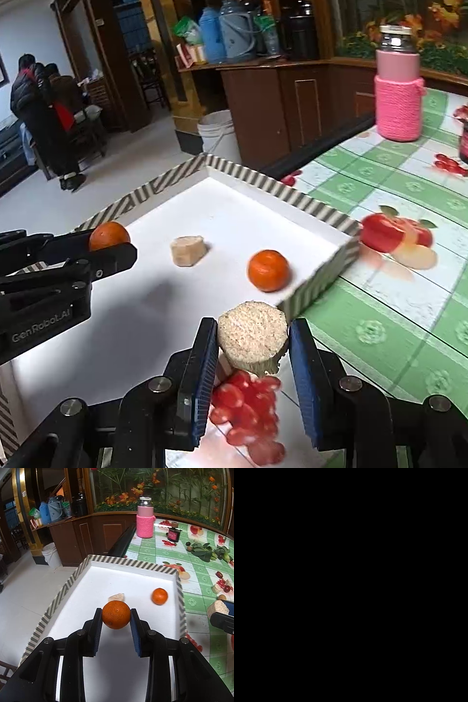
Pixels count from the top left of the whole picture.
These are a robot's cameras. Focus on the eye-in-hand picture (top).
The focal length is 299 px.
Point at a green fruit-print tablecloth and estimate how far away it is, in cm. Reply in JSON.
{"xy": [415, 296], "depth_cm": 21.7}
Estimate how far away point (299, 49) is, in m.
1.151
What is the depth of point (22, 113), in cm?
185.4
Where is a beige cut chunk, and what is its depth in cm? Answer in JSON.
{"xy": [252, 336], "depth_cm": 11.1}
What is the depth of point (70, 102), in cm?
235.2
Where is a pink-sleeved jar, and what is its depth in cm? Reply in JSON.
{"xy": [398, 98], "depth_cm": 35.7}
